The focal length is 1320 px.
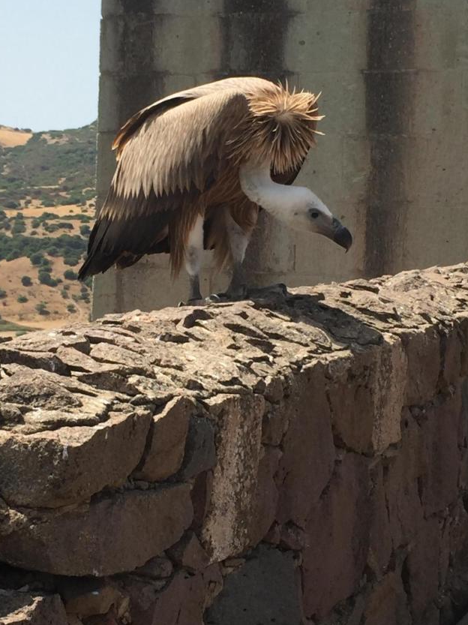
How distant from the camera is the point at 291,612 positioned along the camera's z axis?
3.15 meters

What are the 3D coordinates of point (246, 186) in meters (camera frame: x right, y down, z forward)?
(0.05, -0.49, 5.12)

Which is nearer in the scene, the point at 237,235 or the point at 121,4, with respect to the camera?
the point at 237,235

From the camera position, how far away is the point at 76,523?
2.21 metres

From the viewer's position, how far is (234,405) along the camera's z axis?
2.78 metres

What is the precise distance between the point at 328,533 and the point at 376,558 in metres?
0.42

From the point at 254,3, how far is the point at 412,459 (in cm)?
503

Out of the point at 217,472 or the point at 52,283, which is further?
the point at 52,283

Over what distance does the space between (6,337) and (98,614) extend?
715 millimetres

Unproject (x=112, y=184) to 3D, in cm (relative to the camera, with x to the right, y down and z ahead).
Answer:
(-55, -58, 596)

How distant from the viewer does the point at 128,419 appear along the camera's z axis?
7.74 ft

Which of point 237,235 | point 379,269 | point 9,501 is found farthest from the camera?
point 379,269

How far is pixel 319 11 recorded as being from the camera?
27.9ft

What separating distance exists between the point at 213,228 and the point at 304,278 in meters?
3.22

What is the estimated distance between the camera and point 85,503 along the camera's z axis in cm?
224

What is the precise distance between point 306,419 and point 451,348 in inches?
54.9

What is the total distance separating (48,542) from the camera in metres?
2.16

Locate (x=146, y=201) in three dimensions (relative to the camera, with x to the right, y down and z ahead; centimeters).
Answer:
(-37, -47, 563)

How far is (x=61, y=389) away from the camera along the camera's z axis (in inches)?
93.4

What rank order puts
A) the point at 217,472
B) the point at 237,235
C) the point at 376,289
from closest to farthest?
the point at 217,472 < the point at 376,289 < the point at 237,235

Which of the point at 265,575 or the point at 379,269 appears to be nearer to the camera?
the point at 265,575

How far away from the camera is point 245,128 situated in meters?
5.00

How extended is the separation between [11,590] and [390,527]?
1.98m
